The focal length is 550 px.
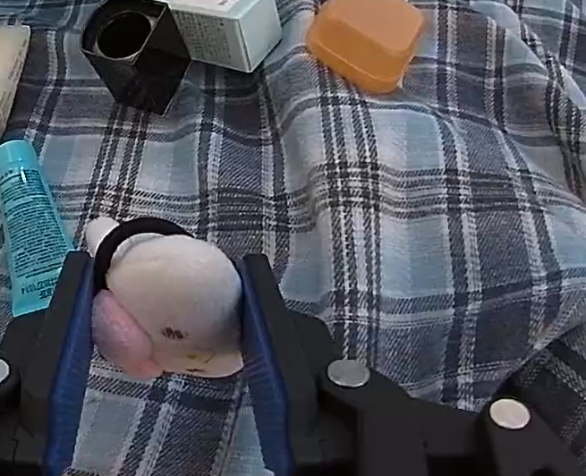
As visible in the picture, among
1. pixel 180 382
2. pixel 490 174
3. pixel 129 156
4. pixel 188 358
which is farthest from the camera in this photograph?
pixel 129 156

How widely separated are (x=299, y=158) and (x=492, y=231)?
0.228 feet

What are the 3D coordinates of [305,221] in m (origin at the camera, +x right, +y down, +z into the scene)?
(0.004, -0.005, 0.179)

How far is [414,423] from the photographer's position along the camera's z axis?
0.243ft

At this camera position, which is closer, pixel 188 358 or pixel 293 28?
pixel 188 358

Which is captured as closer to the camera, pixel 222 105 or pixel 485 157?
pixel 485 157

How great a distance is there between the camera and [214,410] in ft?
0.512

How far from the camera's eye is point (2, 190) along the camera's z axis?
173 millimetres

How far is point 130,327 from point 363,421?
0.051 meters

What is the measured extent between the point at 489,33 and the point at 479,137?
0.213ft

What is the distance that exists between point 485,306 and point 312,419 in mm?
93

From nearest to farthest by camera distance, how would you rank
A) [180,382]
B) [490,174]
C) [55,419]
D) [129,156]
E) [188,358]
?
[55,419] → [188,358] → [180,382] → [490,174] → [129,156]

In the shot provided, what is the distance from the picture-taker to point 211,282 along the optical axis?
10.5 centimetres

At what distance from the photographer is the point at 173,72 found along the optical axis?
0.688 feet

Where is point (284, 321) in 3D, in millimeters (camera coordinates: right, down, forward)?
(-1, 14, 94)

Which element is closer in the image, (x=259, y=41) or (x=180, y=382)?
(x=180, y=382)

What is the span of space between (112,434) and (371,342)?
0.078m

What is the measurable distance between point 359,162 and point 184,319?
0.090 m

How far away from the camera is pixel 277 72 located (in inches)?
8.39

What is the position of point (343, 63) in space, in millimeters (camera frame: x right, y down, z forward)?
(21, -64, 200)

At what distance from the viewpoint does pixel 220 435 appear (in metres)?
0.152

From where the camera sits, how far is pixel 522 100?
0.721 ft

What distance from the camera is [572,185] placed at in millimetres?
197
